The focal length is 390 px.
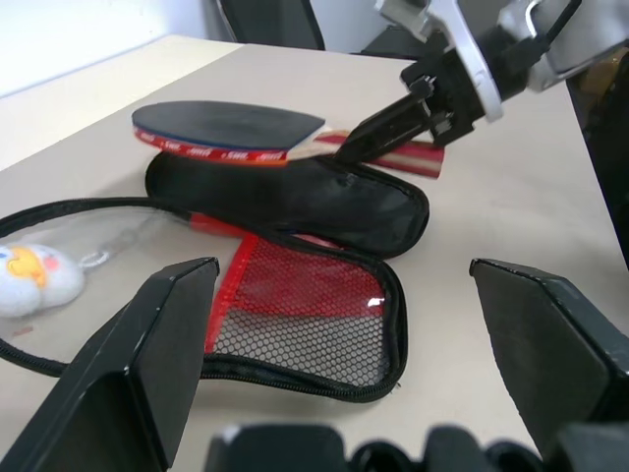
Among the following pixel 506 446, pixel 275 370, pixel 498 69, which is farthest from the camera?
pixel 498 69

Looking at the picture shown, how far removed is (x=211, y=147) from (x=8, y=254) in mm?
136

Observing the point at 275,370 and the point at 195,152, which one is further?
the point at 195,152

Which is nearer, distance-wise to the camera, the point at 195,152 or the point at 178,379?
the point at 178,379

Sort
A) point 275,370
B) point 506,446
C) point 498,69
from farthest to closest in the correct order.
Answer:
point 498,69 > point 275,370 > point 506,446

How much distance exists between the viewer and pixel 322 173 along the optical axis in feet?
1.09

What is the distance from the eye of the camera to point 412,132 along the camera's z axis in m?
0.28

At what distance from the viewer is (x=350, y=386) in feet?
0.63

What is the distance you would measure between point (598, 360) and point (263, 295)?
20.6 centimetres

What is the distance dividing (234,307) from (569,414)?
0.20 m

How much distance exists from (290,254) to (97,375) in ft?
0.74

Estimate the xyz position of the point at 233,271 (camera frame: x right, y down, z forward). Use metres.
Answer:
(-0.056, 0.023, 0.268)

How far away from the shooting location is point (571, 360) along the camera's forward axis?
0.214ft

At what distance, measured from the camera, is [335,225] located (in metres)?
0.30

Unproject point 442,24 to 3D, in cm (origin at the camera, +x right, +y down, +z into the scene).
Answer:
(7.7, -12.8, 22.9)

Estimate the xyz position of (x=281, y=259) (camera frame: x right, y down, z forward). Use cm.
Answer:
(-2.3, 1.5, 27.9)

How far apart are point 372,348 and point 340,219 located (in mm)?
118

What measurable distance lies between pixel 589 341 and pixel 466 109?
22.2 centimetres

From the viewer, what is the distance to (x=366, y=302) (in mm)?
247

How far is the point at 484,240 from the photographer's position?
1.062 ft

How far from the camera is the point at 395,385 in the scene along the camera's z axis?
207 millimetres

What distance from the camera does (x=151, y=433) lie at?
0.211 ft
